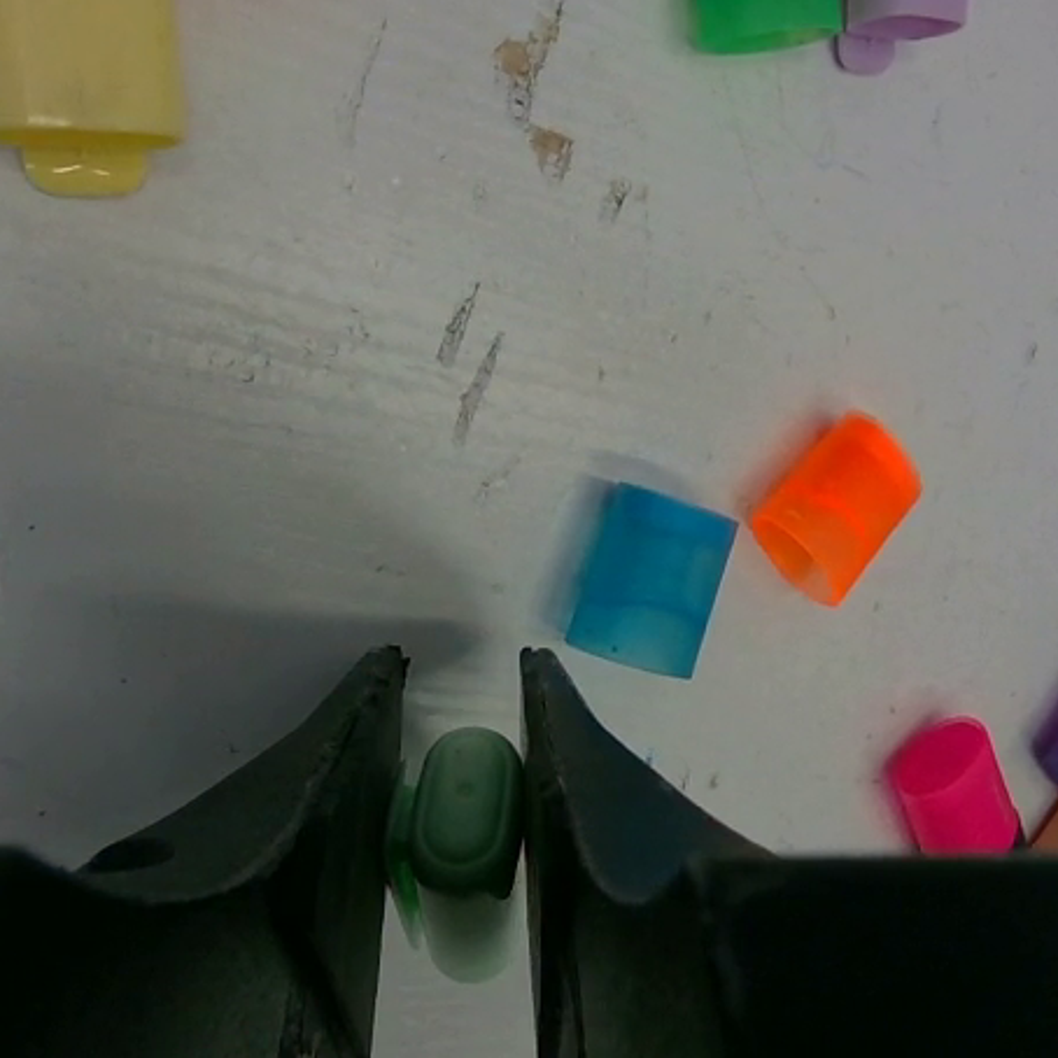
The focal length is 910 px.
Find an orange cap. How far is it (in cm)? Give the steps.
Location: (844, 497)
Opposite edges: (784, 574), (889, 434)
Apparent size = √((889 - 784)² + (574 - 434)²) = 175 px
True size ≈ 3.4 cm
Distance from the camera = focal length · true size / apparent size = 910 · 3.4 / 175 = 17.7 cm
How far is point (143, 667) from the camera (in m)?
0.13
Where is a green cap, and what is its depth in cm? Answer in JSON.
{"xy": [760, 1], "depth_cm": 14.9}
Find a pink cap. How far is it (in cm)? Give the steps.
Location: (942, 774)
Opposite edges: (904, 810), (1000, 775)
Apparent size = √((1000 - 904)² + (810 - 775)²) = 102 px
True size ≈ 2.4 cm
Distance from the camera = focal length · true size / apparent size = 910 · 2.4 / 102 = 21.4 cm
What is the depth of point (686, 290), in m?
0.17
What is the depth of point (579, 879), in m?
0.07
